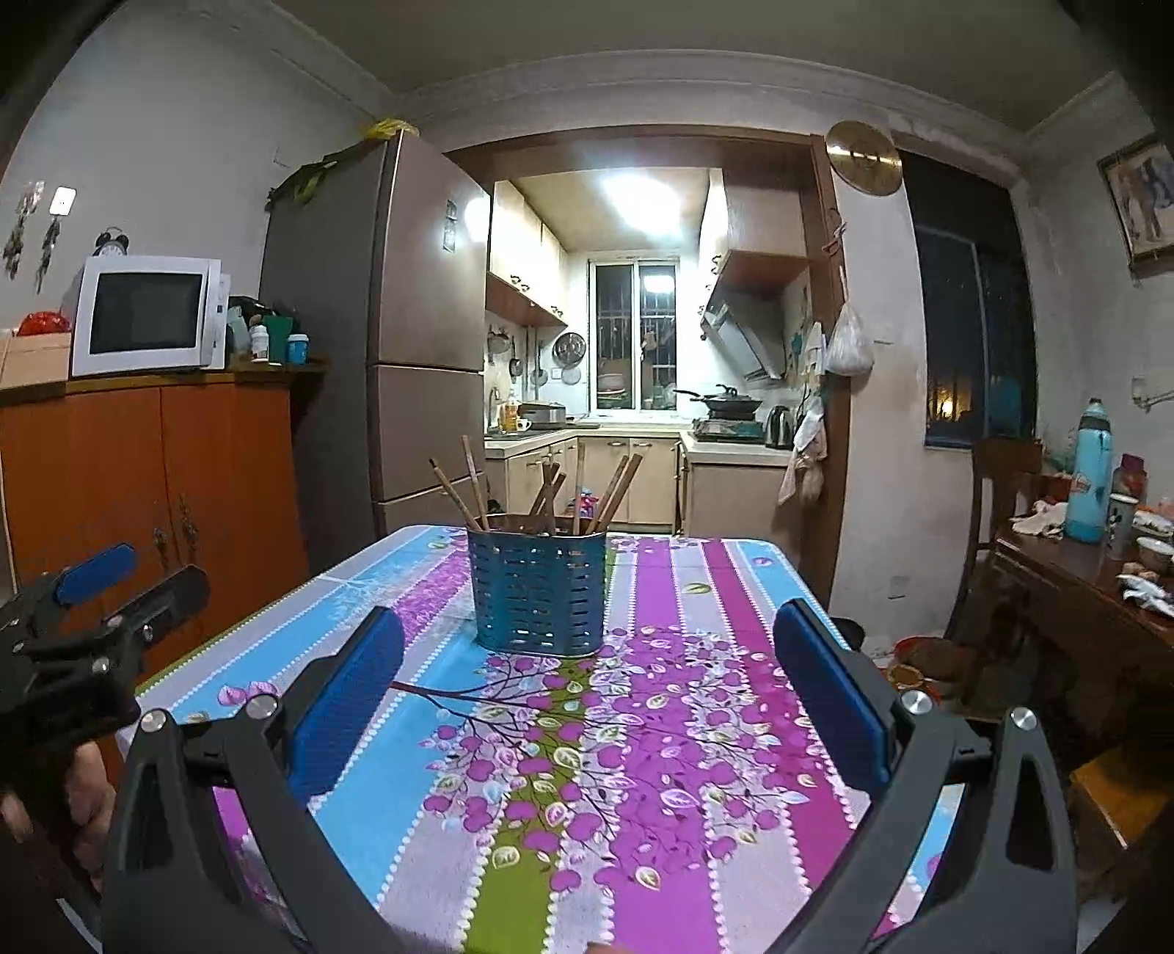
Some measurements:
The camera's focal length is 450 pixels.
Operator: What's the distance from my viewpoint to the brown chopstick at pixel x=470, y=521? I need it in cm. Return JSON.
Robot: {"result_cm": 46.9}
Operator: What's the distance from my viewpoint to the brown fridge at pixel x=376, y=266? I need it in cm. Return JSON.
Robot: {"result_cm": 95.7}
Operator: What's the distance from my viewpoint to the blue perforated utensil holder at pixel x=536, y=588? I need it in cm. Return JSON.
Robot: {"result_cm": 45.3}
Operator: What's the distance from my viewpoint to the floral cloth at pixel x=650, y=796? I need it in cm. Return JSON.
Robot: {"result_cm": 26.9}
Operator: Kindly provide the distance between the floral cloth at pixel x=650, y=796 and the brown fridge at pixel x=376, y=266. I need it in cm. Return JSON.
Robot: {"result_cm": 119.5}
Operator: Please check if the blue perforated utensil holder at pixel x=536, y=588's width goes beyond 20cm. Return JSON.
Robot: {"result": false}
